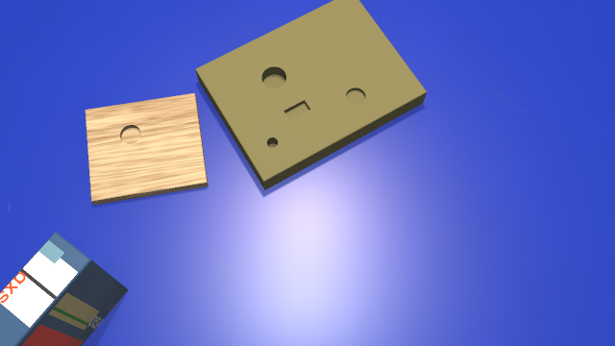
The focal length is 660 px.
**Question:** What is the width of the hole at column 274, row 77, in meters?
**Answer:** 0.017 metres

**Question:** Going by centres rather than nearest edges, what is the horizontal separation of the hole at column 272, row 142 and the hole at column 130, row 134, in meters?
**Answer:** 0.099 metres

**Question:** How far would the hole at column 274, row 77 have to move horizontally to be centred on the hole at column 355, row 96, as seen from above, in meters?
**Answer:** 0.059 metres

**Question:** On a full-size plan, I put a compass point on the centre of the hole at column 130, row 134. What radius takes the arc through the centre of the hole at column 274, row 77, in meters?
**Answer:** 0.106 metres

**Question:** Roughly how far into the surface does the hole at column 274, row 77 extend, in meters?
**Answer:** 0.011 metres

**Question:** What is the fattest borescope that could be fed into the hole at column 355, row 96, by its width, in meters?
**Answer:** 0.014 metres

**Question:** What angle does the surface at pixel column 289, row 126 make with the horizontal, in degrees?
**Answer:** 0 deg

